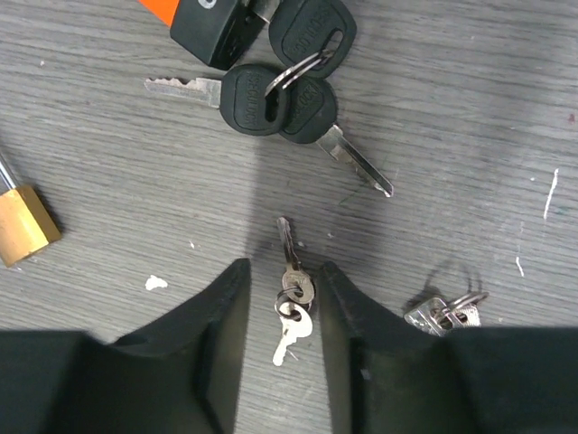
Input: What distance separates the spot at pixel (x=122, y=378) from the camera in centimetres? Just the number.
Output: 4.0
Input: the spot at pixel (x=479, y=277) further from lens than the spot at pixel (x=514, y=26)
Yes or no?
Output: Yes.
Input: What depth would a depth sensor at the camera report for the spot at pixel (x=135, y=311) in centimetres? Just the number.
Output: 17.6
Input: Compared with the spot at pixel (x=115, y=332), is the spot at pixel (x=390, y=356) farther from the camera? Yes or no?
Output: No.
